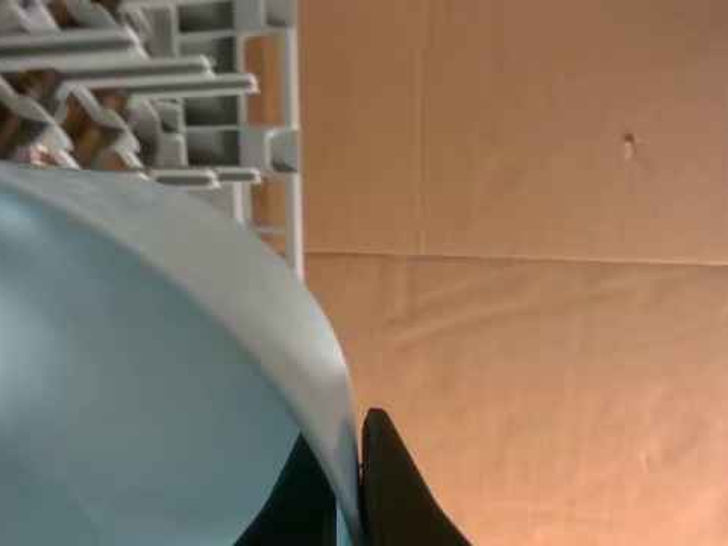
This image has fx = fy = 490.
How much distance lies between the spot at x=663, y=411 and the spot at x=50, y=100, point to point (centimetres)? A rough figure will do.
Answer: 58 centimeters
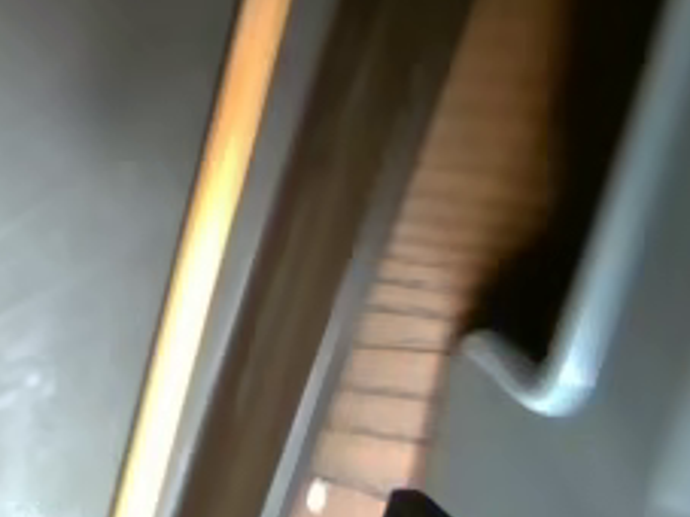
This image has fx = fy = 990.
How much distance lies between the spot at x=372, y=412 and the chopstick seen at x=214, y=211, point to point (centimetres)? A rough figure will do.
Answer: 5 centimeters
